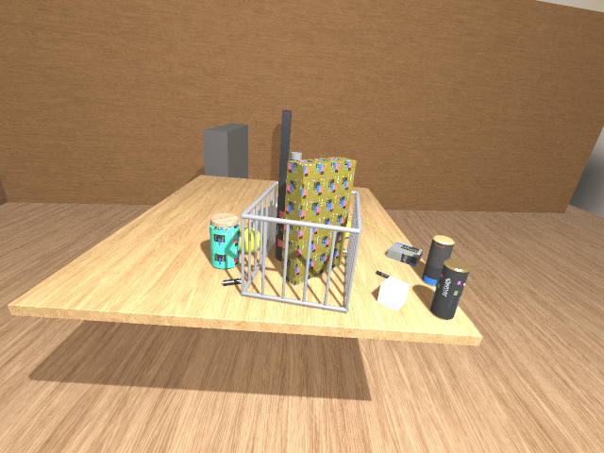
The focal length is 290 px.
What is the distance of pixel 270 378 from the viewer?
1401 mm

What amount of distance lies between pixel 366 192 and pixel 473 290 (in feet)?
4.362

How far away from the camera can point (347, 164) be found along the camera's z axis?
2.403ft

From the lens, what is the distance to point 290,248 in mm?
730

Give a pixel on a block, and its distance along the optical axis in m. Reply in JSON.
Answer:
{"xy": [393, 293], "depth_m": 0.680}

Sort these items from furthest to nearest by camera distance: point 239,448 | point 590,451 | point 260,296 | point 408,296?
point 590,451
point 239,448
point 408,296
point 260,296

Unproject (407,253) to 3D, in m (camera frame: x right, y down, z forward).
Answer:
(0.327, 0.084, 0.909)

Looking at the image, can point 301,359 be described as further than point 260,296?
Yes

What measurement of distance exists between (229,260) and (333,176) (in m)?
0.351

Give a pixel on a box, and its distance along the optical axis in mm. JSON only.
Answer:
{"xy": [405, 254], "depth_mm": 903}

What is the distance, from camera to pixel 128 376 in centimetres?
135.6

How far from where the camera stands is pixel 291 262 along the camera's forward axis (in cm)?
73.9

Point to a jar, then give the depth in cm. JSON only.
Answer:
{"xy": [225, 241], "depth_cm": 75.9}

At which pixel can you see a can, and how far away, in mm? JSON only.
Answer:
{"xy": [449, 289], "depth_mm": 640}

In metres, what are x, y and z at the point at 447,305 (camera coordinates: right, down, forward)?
(0.326, 0.176, 0.654)

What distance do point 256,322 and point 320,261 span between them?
25.0 centimetres

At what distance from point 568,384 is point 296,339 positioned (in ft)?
4.676

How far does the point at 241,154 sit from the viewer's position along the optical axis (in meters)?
2.339

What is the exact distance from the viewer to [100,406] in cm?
121.7

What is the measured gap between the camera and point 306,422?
1223mm

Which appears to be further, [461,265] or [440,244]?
[440,244]
